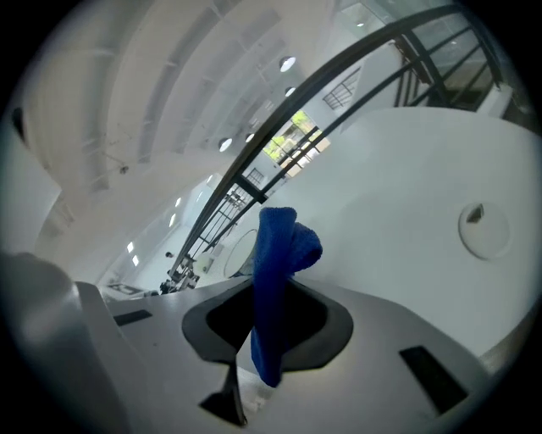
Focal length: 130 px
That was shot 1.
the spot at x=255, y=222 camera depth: 0.66 metres
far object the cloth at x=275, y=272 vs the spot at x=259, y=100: the spot at x=259, y=100
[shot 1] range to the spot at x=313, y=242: 0.10 metres
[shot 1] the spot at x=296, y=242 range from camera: 0.10 metres
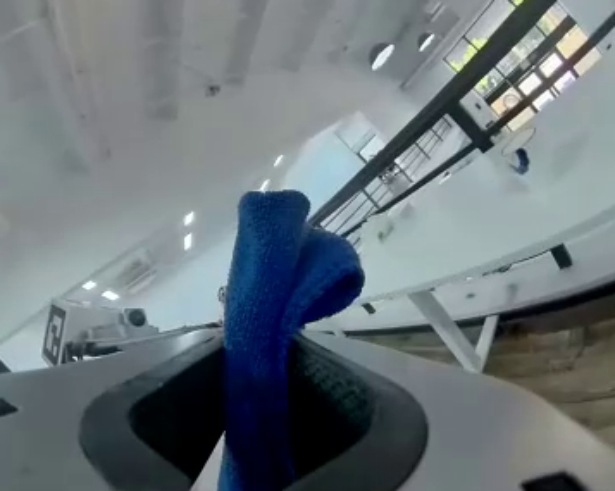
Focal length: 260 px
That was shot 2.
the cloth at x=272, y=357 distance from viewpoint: 0.10 metres
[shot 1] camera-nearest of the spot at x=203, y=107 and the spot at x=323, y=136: the spot at x=323, y=136
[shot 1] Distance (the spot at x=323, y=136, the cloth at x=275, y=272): 0.72 metres
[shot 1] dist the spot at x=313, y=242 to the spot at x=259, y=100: 7.22 metres
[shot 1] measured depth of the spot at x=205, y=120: 3.75 metres
